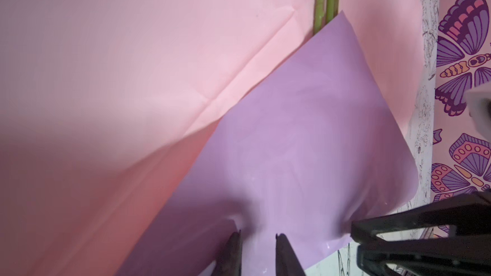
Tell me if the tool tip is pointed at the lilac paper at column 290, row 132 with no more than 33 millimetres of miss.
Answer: No.
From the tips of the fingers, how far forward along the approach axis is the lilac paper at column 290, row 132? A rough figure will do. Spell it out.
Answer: Thirty-nine millimetres.
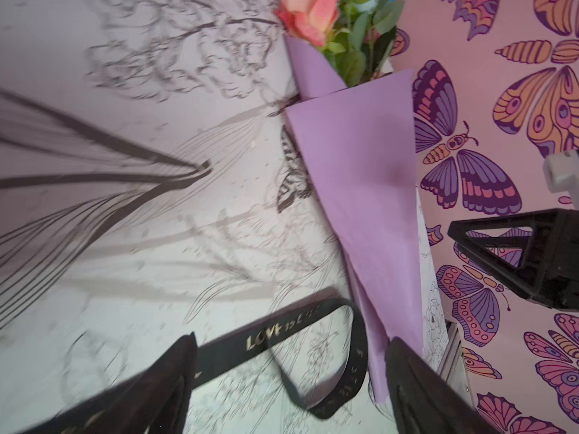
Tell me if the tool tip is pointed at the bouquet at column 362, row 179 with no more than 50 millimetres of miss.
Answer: No.
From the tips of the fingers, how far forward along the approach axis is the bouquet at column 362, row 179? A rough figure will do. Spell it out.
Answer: Two hundred forty-five millimetres.
